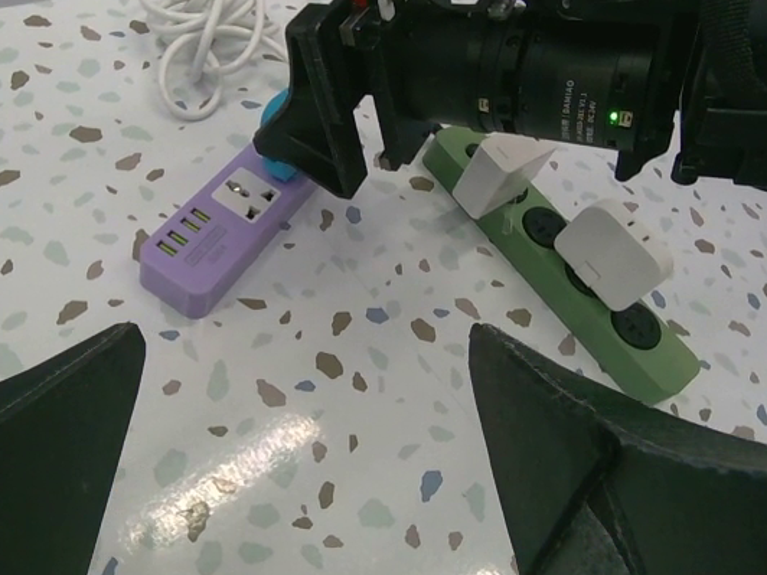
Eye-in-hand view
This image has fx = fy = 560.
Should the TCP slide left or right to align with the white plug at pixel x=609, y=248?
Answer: The answer is right.
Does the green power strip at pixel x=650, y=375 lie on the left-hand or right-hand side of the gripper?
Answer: Easy: right.
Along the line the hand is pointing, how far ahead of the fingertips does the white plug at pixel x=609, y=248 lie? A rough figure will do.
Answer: 15 cm ahead.
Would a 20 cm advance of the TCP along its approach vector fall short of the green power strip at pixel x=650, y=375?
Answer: no
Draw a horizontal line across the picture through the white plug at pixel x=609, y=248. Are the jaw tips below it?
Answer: Yes.
